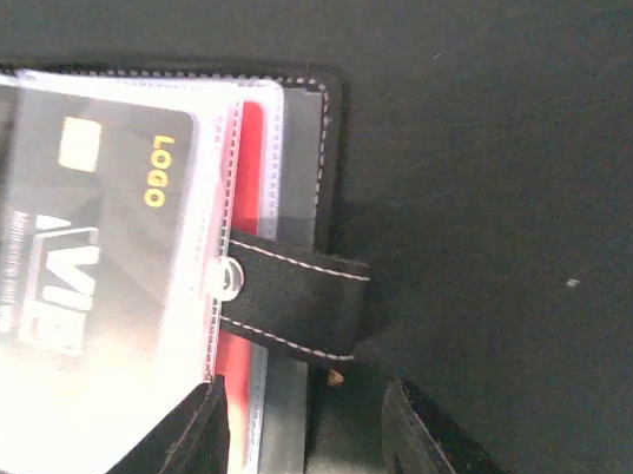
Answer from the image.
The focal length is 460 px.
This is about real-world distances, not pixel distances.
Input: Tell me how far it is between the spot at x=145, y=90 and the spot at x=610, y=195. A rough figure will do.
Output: about 10 centimetres
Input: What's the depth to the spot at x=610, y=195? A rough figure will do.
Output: about 10 centimetres
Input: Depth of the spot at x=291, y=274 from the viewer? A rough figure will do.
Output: about 9 centimetres
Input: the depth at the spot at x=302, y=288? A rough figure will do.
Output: about 9 centimetres
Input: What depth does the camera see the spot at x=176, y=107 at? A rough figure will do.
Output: about 10 centimetres
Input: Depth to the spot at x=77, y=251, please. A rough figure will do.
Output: about 10 centimetres
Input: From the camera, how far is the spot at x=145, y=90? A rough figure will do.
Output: about 10 centimetres
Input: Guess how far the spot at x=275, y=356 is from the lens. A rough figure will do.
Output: about 10 centimetres
